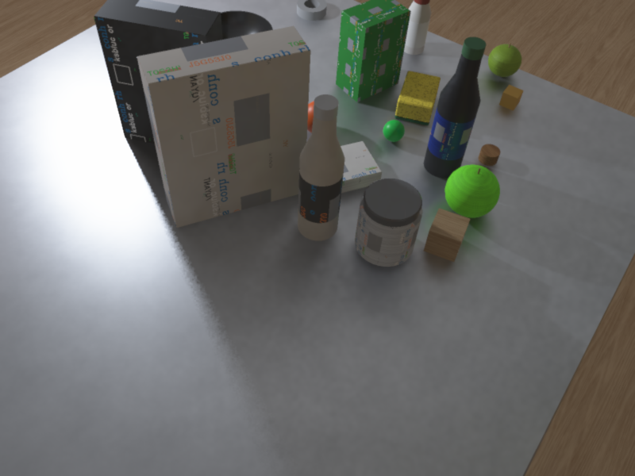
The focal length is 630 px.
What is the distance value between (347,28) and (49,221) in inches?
22.26

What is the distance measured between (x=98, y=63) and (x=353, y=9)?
484mm

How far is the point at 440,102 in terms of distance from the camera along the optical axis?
0.929 m

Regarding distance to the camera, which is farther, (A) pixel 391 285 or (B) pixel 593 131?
(B) pixel 593 131

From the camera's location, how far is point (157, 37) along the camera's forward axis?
2.872ft

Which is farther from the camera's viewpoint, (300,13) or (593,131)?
(300,13)

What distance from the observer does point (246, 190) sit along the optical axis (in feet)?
3.048

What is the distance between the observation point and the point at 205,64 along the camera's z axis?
75.7cm

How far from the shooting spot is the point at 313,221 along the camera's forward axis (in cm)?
89.4

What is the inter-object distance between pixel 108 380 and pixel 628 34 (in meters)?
2.475

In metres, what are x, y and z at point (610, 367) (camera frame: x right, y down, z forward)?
(0.719, 0.318, 1.549)

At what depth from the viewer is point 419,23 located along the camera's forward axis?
3.868ft

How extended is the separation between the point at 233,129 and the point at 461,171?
342 millimetres

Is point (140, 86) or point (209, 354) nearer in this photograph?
point (209, 354)

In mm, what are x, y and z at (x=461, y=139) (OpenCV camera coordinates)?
(218, -150, 957)

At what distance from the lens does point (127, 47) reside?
0.900 meters

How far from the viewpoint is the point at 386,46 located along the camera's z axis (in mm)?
1077

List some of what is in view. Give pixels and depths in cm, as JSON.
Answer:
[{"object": "cube", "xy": [511, 97], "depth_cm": 112.2}, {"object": "jar", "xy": [388, 222], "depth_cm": 82.7}, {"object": "bottle", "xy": [456, 113], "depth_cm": 91.8}]
